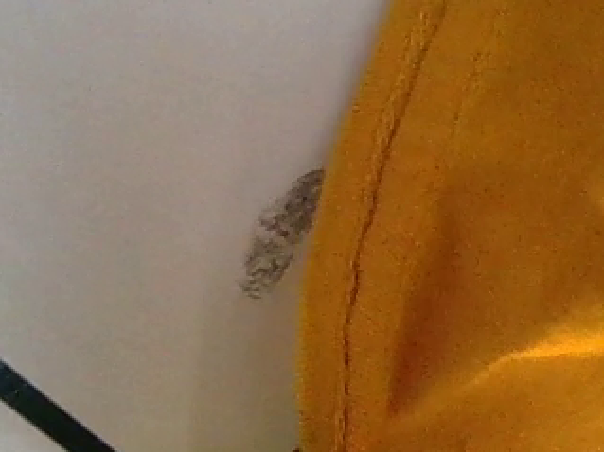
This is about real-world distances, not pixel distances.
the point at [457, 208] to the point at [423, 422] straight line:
2.6 cm.
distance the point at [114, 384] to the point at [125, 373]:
0.2 cm.
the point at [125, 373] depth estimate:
9.0 cm.
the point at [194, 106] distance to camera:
8.2 cm.
